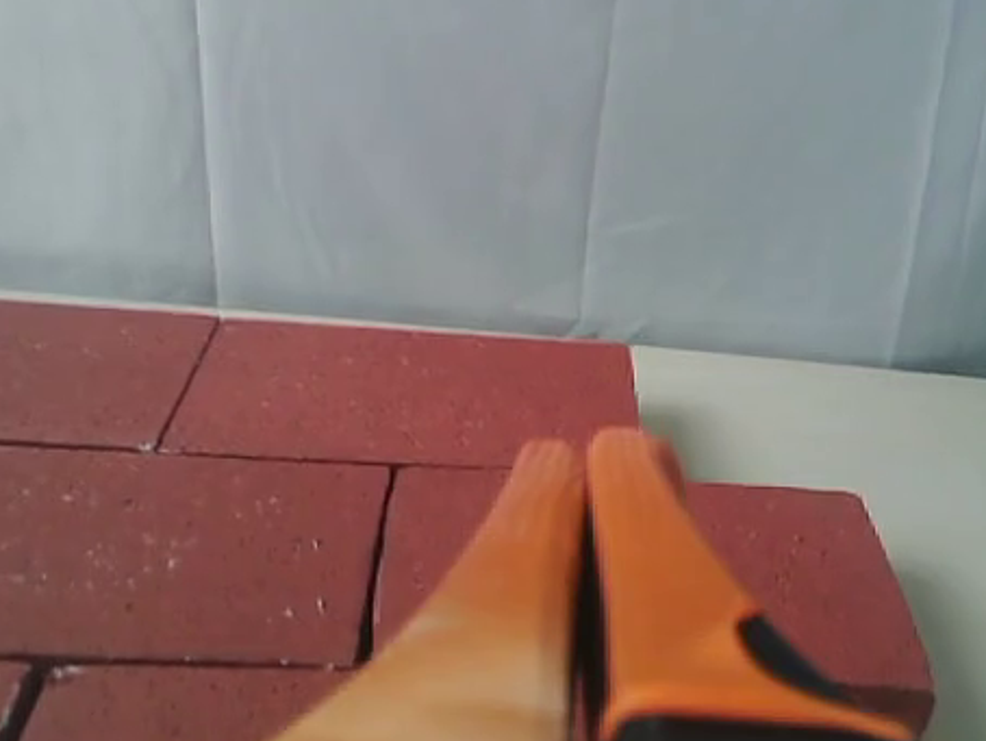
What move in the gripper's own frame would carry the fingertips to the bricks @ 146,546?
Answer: 18.8 cm to the left; 21.6 cm down; 28.7 cm forward
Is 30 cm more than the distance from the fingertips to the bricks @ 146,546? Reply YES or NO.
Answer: NO
